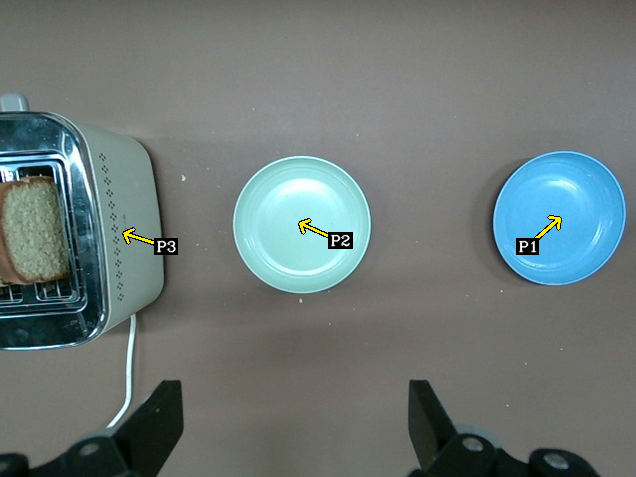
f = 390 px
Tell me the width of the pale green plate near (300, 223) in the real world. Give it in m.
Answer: about 0.199 m
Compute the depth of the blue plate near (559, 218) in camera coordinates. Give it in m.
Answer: about 0.571 m
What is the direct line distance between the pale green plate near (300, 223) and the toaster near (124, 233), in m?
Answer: about 0.235 m
